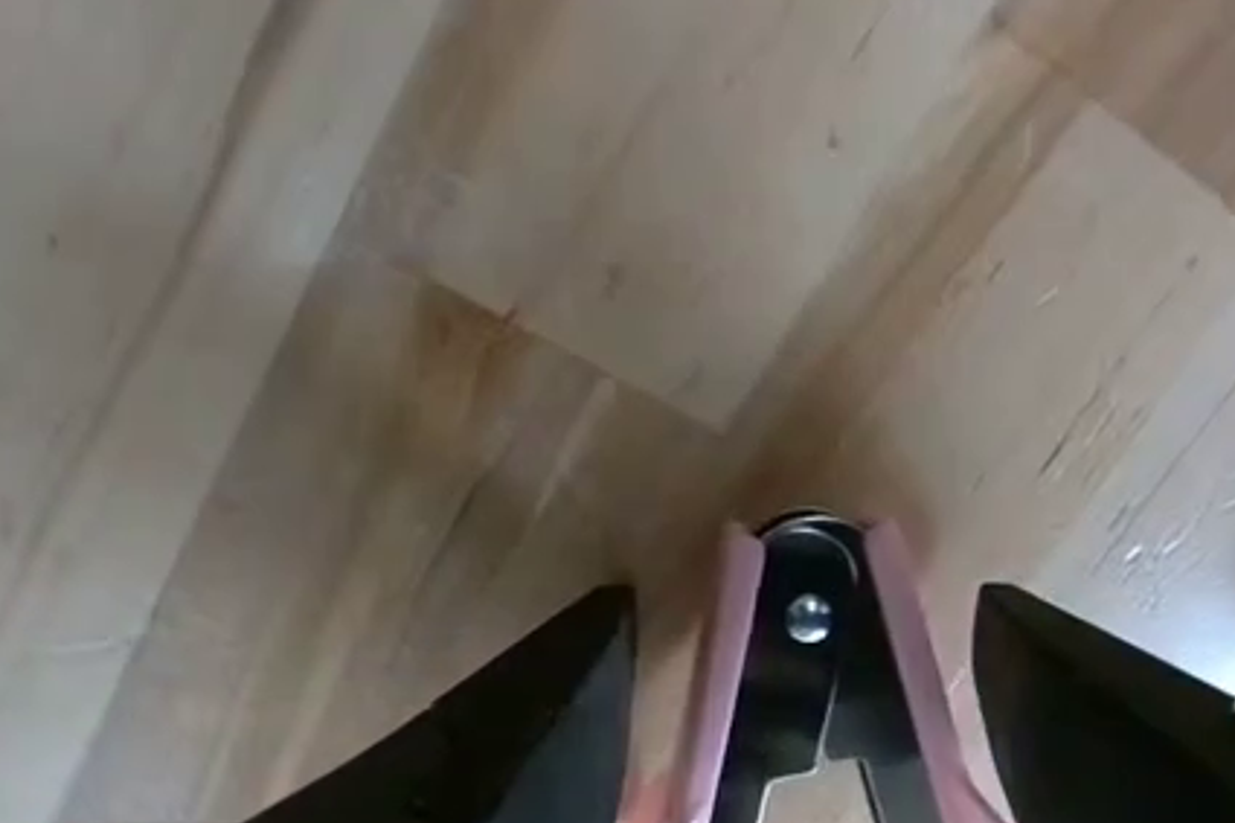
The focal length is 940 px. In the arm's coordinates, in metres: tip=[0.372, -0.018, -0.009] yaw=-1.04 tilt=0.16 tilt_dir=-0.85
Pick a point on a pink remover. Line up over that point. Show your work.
Pink remover: pixel (803, 766)
Spot straight below the gripper: (819, 619)
Error right in the image ≈ -0.004 m
Error up in the image ≈ -0.013 m
Image right, in the arm's axes = (cos(yaw), sin(yaw)) = (cos(-1.04), sin(-1.04)) = (0.506, -0.862)
Image up, in the arm's axes = (-sin(yaw), cos(yaw)) = (0.862, 0.506)
Move = error right * image right + error up * image up = -0.004 * (0.506, -0.862) + (-0.013) * (0.862, 0.506) = (-0.013, -0.003) m
Goal = tip + move = (0.372, -0.018) + (-0.013, -0.003) = (0.359, -0.021) m
Length of the move = sqrt((-0.013)^2 + (-0.003)^2) = 0.013 m
Lined up before moving (within 0.02 m)? 0.013 < 0.02, so yes
